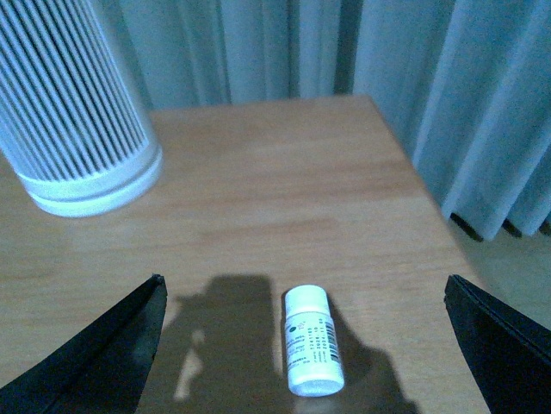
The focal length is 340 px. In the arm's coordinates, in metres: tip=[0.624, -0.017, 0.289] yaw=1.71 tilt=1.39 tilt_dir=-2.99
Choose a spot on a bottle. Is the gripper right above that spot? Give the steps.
Bottle: at (310, 350)
Spot straight below the gripper: below the image
Error right in the image ≈ 0.004 m
Error up in the image ≈ 0.027 m
Image right, in the arm's axes = (cos(yaw), sin(yaw)) = (cos(1.71), sin(1.71)) = (-0.139, 0.990)
Image up, in the arm's axes = (-sin(yaw), cos(yaw)) = (-0.990, -0.139)
Move = error right × image right + error up × image up = 0.004 × (-0.139, 0.990) + 0.027 × (-0.990, -0.139) = (-0.027, 0.000) m
Target = tip + move = (0.624, -0.017) + (-0.027, 0.000) = (0.597, -0.017) m
Length of the move = √((-0.027)² + 0.000²) = 0.027 m
Lined up (within 0.02 m)? 0.027 ≥ 0.02, so no
